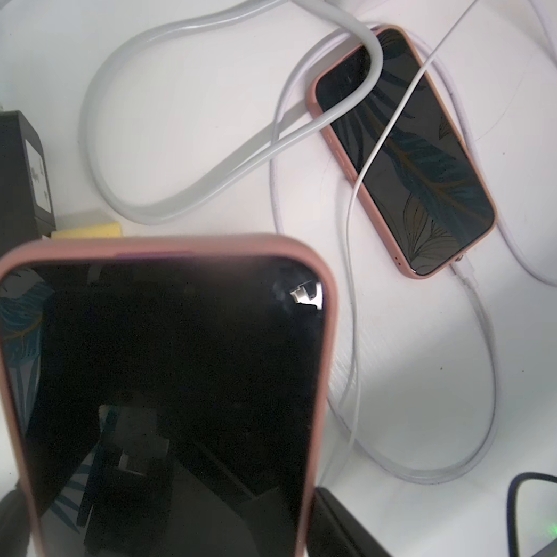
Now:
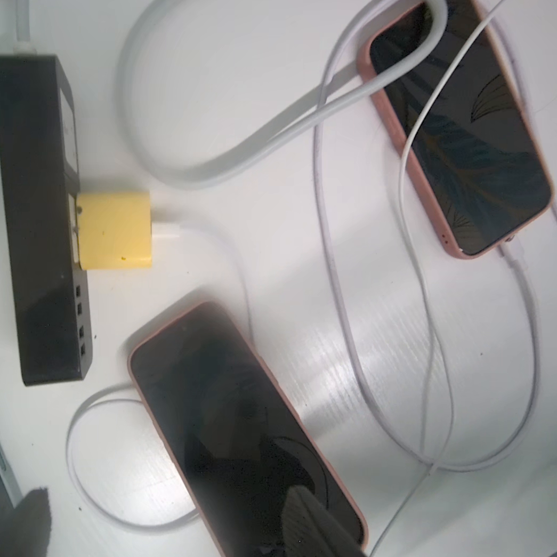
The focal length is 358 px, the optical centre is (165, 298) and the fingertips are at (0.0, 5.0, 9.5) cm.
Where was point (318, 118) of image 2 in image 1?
[273, 152]
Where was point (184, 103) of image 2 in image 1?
[146, 144]
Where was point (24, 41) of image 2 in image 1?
out of view
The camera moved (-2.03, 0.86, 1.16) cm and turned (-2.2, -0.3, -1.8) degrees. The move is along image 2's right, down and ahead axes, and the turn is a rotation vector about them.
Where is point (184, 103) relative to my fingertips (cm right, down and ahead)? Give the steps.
In image 1: (146, 144)
Lens distortion: small
With the camera's turn undone = (146, 144) rotated by (2.2, 0.3, 1.8) degrees = (153, 127)
Disparity in x = 153 - 184 = -31 px
Pixels from centre = 153 - 165 = -12 px
Depth = (focal length · move right - pixels from centre · move ahead) / disparity = (358 · (-2.03) - (-12) · 1.16) / (-31) = (-726.74 - (-13.92)) / (-31) = -712.82 / (-31) = 23.0 cm
Right of the camera ≈ 1.2 cm
Down from the camera ≈ -11.8 cm
Offset = (right, down, depth) - fingertips = (1.2, -11.8, 23.0) - (0.0, 5.0, 9.5) = (1.2, -16.8, 13.5) cm
Would closing now pinch that exact spot? no
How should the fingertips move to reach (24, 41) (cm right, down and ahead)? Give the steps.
In image 1: out of view, so can't triangulate
Estimated depth ≈ 20.5 cm
Right of the camera ≈ -8.1 cm
Down from the camera ≈ -13.8 cm
Offset = (right, down, depth) - fingertips = (-8.1, -13.8, 20.5) - (0.0, 5.0, 9.5) = (-8.1, -18.8, 11.0) cm
Would closing now pinch that exact spot? no
